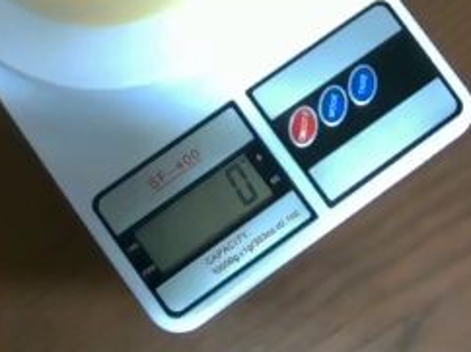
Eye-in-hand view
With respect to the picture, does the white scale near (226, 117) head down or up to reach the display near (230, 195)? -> Down
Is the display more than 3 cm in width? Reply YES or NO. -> NO
